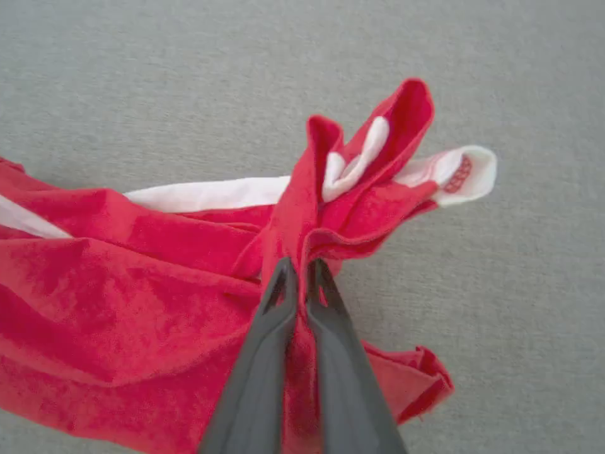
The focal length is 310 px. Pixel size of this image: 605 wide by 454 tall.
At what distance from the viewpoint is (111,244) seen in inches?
6.00

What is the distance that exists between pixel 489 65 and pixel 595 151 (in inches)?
4.07

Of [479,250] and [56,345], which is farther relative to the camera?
[479,250]

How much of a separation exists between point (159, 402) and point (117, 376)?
0.024 meters

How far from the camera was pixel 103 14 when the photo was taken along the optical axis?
0.287 m

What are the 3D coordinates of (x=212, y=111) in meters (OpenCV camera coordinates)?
(-0.066, -0.084, 0.232)

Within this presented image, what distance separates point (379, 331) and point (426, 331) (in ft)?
0.088

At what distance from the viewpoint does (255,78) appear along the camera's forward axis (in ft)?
0.808

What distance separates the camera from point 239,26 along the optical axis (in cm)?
27.6

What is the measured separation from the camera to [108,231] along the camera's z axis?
16.2 cm

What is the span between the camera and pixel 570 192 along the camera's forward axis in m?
0.206

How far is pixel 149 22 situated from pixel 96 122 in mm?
117

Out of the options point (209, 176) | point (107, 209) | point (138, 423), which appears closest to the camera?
point (138, 423)

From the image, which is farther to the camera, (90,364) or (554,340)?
(554,340)

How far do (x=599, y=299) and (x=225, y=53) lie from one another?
1.035ft

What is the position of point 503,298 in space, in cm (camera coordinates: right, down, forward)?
(12.0, 4.2, 17.9)

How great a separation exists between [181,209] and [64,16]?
0.266 m

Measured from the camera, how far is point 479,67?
10.02 inches

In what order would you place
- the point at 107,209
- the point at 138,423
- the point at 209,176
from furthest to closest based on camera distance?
the point at 209,176 → the point at 107,209 → the point at 138,423

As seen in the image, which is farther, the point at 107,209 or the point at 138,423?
the point at 107,209

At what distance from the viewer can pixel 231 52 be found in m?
0.260

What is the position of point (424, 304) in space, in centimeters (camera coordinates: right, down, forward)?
(7.2, 4.5, 17.9)

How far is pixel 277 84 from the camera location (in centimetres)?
24.3
